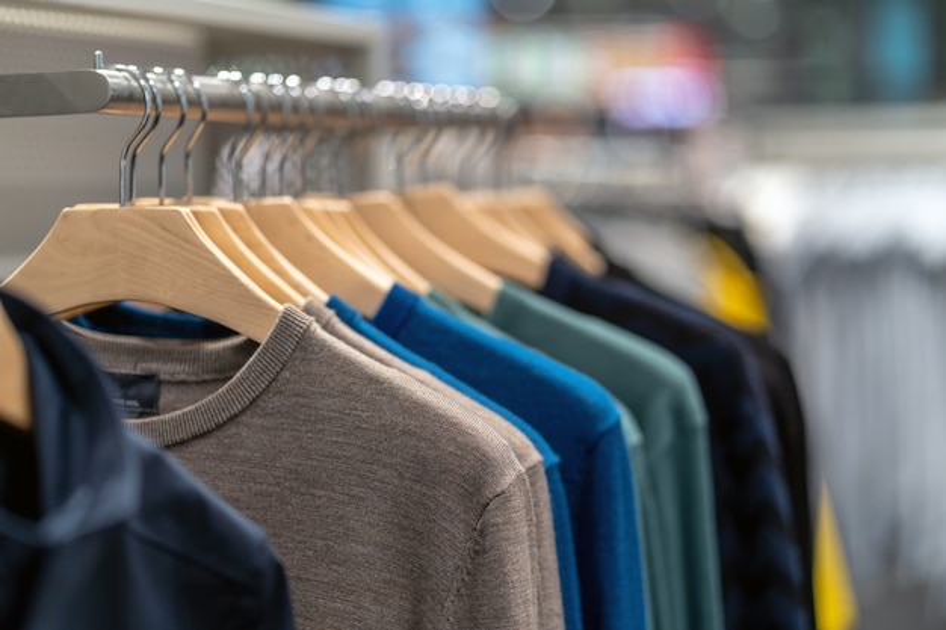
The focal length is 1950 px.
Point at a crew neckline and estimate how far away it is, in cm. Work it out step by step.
Pixel: (201, 366)
Opposite edges: (108, 369), (316, 348)
Size in pixels = √((316 - 108)² + (369 - 348)²) = 209 px
True size ≈ 15.0 cm
Distance = focal length · true size / size in pixels = 1950 · 15.0 / 209 = 140.0 cm
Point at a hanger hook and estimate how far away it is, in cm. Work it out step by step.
Pixel: (135, 135)
Opposite edges: (123, 206), (139, 71)
Size in pixels = √((139 - 123)² + (206 - 71)²) = 136 px
True size ≈ 10.0 cm
Distance = focal length · true size / size in pixels = 1950 · 10.0 / 136 = 143.4 cm
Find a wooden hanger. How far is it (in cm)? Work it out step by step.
Pixel: (239, 253)
Opposite edges: (141, 200), (301, 305)
Size in pixels = √((301 - 141)² + (305 - 200)²) = 191 px
True size ≈ 14.2 cm
Distance = focal length · true size / size in pixels = 1950 · 14.2 / 191 = 145.0 cm
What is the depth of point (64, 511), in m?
0.992
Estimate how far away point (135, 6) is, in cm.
170.7
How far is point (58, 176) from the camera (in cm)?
195.8
